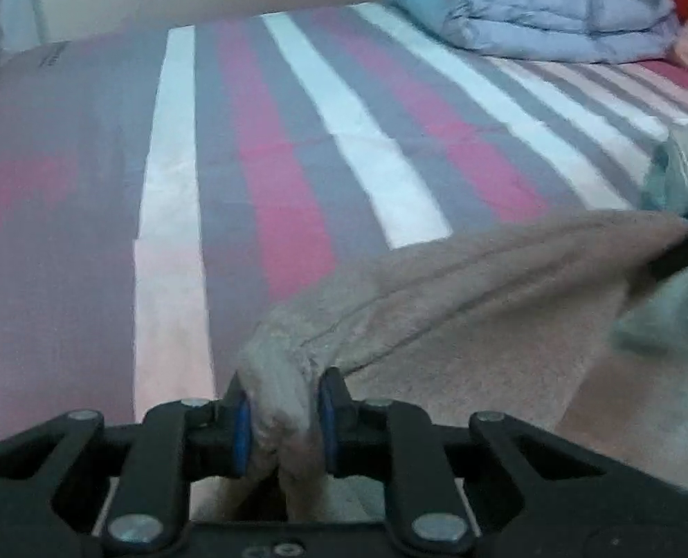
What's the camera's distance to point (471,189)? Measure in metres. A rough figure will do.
0.48 metres

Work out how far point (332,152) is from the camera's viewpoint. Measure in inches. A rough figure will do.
21 inches

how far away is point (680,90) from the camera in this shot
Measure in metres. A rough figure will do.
0.75 metres

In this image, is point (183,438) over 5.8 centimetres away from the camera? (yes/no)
Yes

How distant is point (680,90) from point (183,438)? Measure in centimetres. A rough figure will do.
100 centimetres

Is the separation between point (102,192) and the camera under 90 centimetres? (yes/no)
Yes

